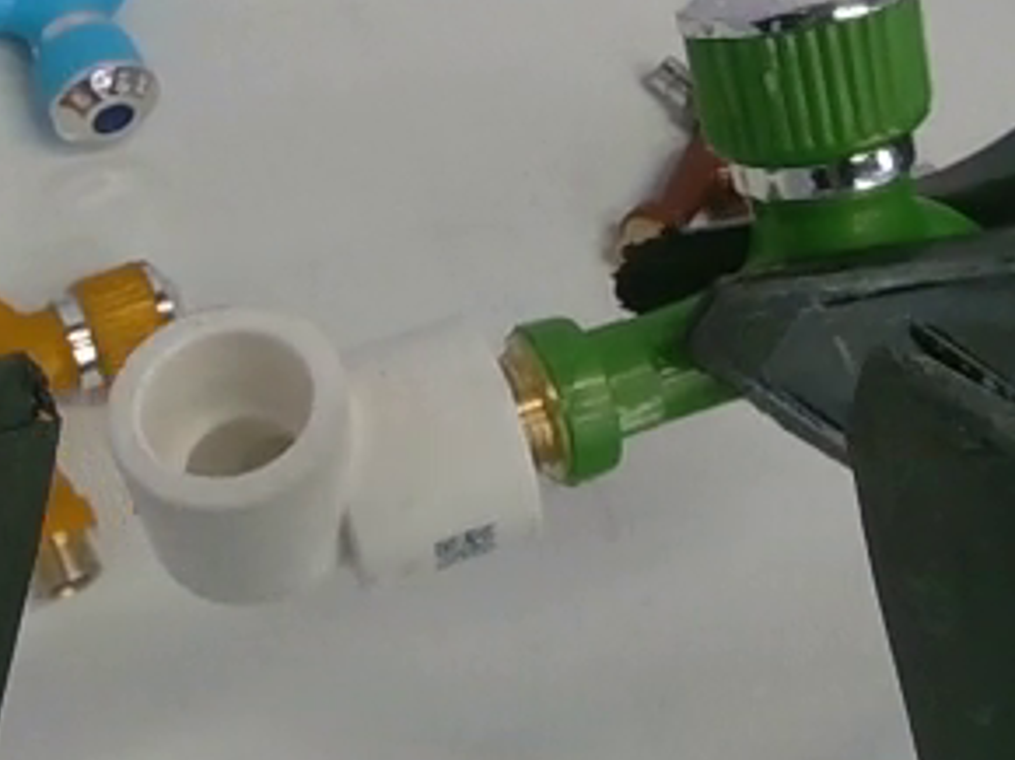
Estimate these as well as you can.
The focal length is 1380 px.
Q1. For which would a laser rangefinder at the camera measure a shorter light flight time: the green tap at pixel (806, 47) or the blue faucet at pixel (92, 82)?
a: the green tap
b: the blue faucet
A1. a: the green tap

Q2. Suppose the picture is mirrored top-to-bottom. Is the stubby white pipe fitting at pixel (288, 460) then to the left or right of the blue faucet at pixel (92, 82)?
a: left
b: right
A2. b: right

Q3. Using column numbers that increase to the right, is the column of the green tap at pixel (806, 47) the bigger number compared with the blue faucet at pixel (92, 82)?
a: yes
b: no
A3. a: yes

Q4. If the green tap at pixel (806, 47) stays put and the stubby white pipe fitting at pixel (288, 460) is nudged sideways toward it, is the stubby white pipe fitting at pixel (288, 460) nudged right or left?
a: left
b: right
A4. b: right

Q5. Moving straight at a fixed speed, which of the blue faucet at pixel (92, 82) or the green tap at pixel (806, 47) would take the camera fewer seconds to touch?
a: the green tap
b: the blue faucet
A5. a: the green tap

